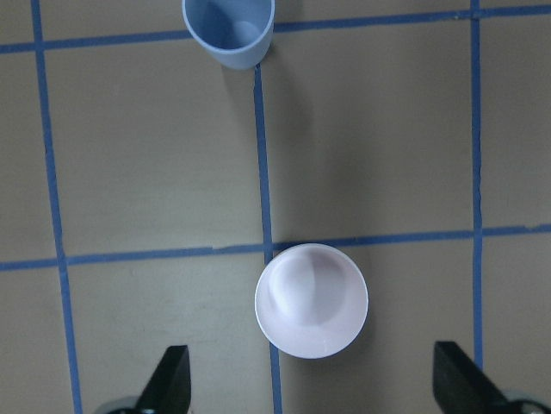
In this image, the depth of point 121,150 is roughly 447 mm.
The estimated depth of point 23,213 from the camera is 454 mm.
The distance between the camera and point 385,128 comes out to 442 mm.
